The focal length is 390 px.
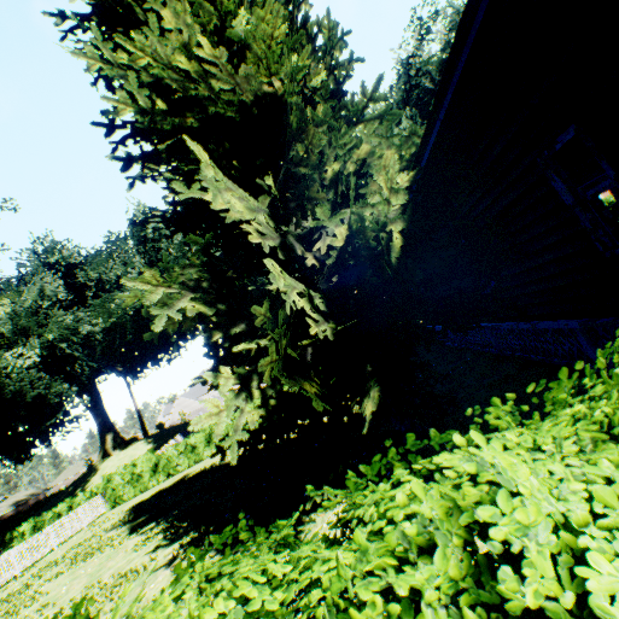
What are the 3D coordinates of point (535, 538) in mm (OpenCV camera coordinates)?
(629, 634, 1154)

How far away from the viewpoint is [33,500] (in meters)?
70.4

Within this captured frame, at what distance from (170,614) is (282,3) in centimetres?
1187

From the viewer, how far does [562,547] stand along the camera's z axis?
3.83 feet

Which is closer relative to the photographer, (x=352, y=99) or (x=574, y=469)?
(x=574, y=469)

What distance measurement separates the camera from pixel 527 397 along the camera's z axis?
25.8 feet

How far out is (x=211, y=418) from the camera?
21.2 ft

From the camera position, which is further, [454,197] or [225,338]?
[225,338]

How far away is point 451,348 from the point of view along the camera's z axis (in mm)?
17985

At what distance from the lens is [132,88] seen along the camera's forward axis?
753cm

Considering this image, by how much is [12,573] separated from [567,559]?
1119 inches

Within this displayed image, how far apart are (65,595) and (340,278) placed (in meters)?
13.2

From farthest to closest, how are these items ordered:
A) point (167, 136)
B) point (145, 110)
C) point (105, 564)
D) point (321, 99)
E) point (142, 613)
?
point (105, 564)
point (167, 136)
point (321, 99)
point (145, 110)
point (142, 613)

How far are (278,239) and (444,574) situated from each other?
20.1ft

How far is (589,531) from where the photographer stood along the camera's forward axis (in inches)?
43.2

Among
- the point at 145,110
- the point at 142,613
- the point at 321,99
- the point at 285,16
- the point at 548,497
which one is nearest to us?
the point at 548,497

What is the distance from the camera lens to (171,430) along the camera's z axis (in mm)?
52193

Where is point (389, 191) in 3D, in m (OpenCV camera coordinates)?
(1.18, -1.78, 5.65)

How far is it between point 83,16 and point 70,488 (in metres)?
56.7

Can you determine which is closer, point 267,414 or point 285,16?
point 267,414

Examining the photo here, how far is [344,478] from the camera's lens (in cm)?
886

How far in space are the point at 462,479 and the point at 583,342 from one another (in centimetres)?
678

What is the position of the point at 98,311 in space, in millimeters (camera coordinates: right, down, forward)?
(-25216, 94, 45423)
